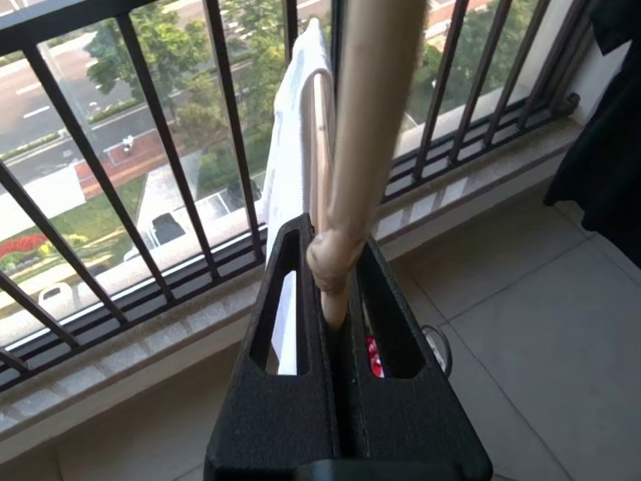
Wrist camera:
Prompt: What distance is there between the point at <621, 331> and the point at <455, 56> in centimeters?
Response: 105.0

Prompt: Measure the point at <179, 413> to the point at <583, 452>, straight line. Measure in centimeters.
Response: 114.2

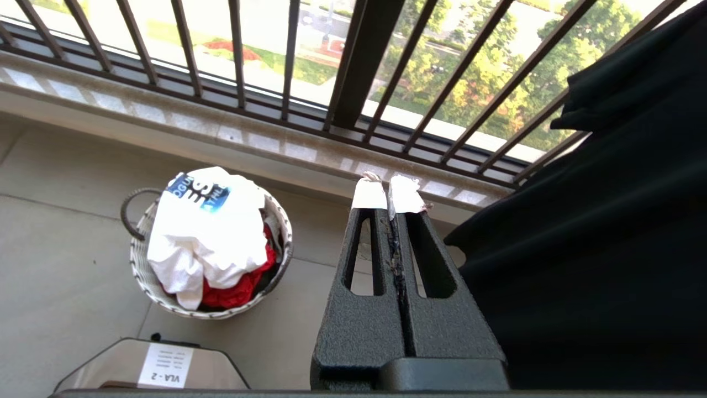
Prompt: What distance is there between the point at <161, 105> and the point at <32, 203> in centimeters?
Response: 51.1

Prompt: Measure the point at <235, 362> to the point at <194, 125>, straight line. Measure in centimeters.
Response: 72.5

